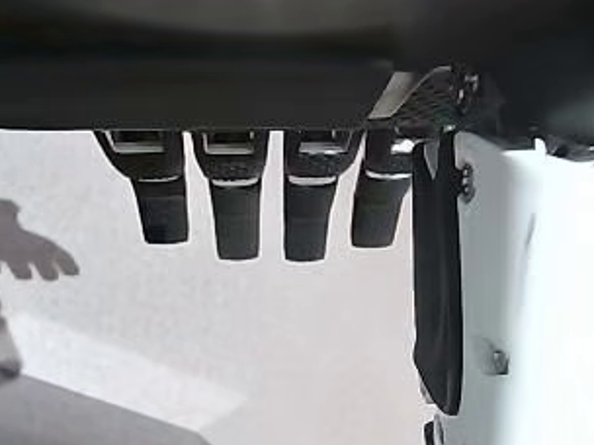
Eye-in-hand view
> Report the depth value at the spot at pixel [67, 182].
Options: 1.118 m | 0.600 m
0.600 m
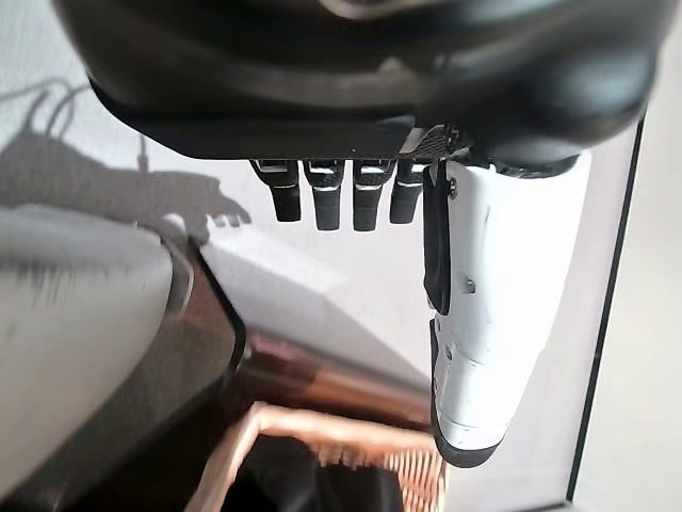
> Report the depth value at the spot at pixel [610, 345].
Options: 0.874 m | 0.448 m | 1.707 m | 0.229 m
1.707 m
